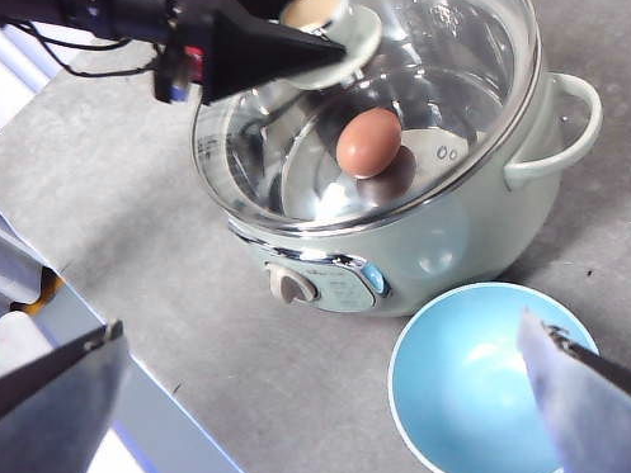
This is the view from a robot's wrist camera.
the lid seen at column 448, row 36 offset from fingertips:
right 9 cm; up 5 cm; forward 32 cm
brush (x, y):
brush not visible
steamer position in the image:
column 472, row 216
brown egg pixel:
column 368, row 141
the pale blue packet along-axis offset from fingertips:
not in the image
